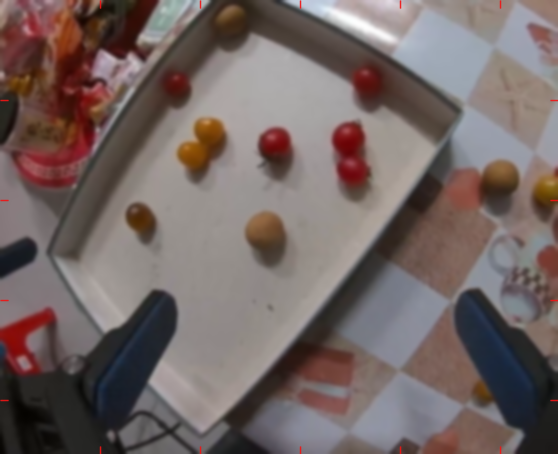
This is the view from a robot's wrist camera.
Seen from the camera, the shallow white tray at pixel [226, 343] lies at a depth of 24 cm.
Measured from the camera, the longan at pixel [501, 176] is 18 cm away.
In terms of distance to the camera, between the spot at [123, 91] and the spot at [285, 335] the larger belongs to the spot at [123, 91].
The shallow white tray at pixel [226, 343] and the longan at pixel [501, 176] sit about 22 cm from each other.
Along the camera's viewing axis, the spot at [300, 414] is 23 cm out.
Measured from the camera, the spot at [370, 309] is 22 cm away.
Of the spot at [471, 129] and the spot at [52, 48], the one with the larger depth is the spot at [52, 48].
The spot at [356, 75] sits 20 cm from the camera.
